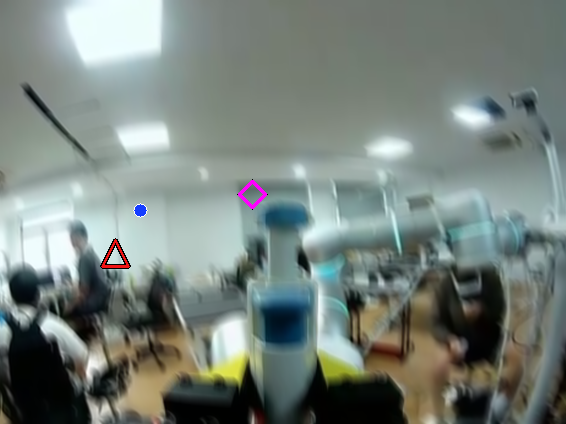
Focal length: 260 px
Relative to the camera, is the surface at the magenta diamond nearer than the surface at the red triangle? no
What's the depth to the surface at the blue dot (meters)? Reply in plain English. Along the camera's viewing axis, the surface at the blue dot is 4.68 m out.
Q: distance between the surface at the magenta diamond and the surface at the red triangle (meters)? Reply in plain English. A straight line from the surface at the magenta diamond to the surface at the red triangle would be 3.17 m long.
